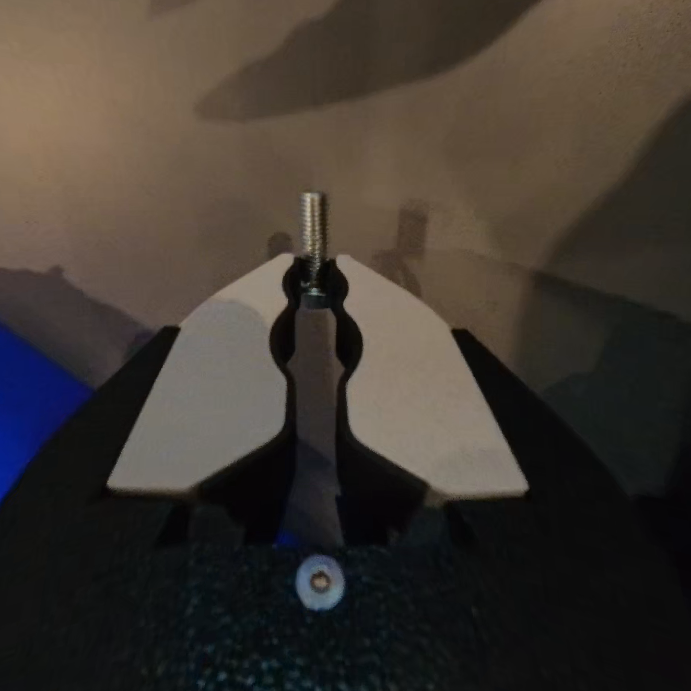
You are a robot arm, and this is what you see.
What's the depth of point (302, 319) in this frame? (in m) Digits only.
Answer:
0.193
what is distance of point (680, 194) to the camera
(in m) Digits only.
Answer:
0.160
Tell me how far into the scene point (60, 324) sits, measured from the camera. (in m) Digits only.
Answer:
0.203
